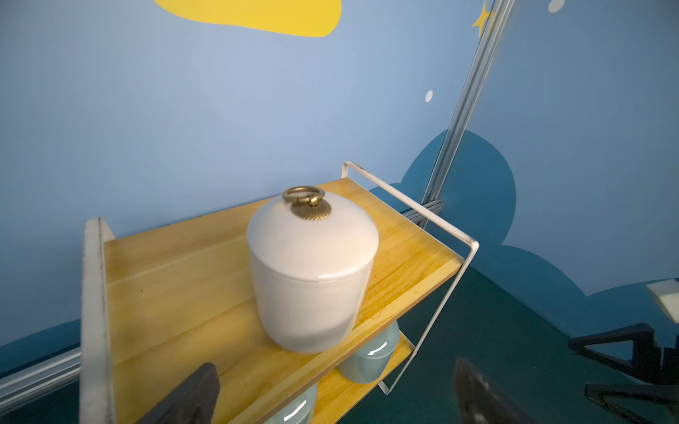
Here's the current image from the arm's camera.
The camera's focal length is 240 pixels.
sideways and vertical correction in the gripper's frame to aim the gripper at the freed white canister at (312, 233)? left: 0.5 inches, then up: 1.2 inches
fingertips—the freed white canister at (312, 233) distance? 2.2 inches
